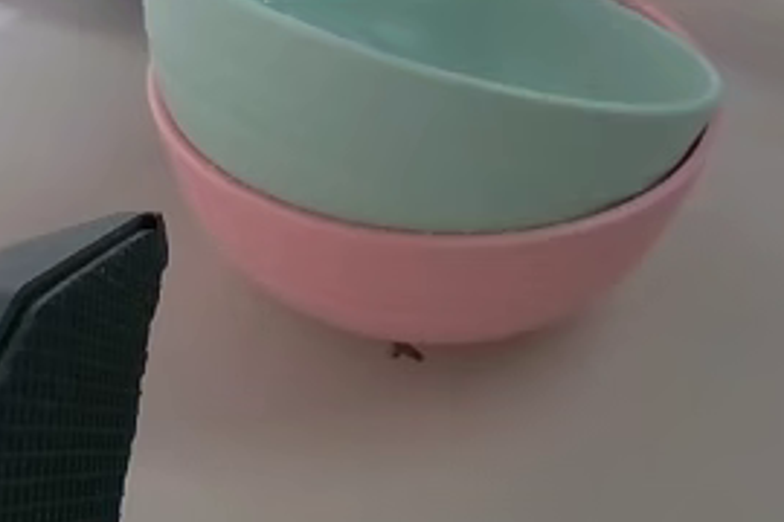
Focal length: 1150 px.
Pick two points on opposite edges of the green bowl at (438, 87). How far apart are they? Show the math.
True span ≈ 11.5 cm
Opposite edges: (149, 24), (691, 143)
Span in pixels = sqrt((691 - 149)^2 + (143 - 24)^2) = 555 px
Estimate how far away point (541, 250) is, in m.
0.230
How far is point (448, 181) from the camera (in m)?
0.219
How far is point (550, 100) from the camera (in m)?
0.212
